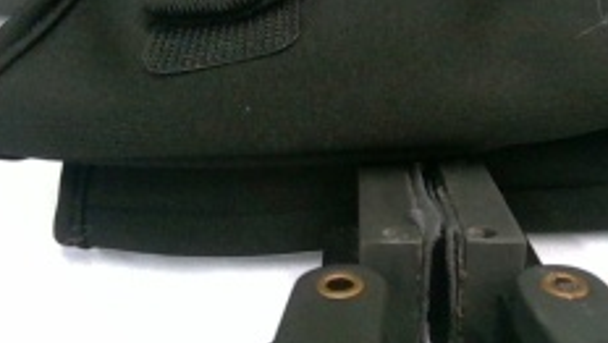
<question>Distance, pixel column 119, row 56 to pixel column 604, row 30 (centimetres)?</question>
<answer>about 7 centimetres</answer>
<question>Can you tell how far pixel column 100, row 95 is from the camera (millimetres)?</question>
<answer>about 84 millimetres</answer>
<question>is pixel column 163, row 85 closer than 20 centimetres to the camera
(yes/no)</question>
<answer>yes</answer>
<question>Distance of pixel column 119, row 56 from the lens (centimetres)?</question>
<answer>about 9 centimetres</answer>
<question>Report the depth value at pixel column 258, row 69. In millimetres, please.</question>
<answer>about 82 millimetres</answer>
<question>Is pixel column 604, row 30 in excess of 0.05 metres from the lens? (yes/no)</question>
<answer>yes</answer>
